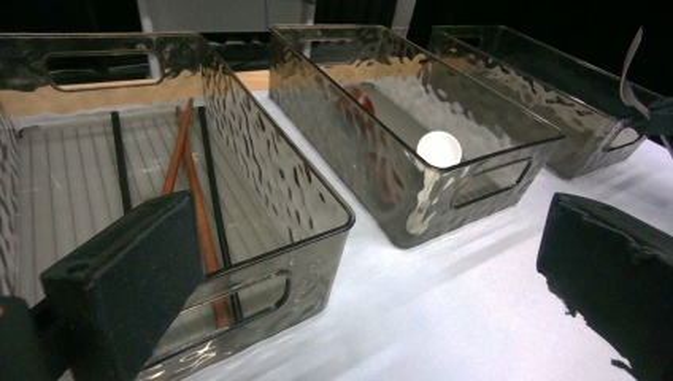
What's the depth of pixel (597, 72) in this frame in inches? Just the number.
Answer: 17.3
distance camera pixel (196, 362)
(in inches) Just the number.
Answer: 6.3
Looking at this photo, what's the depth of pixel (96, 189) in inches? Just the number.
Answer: 9.8
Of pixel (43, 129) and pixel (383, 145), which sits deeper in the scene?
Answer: pixel (43, 129)
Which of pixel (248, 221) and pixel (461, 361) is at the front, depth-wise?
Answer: pixel (461, 361)
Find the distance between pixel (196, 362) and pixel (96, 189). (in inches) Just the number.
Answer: 6.4
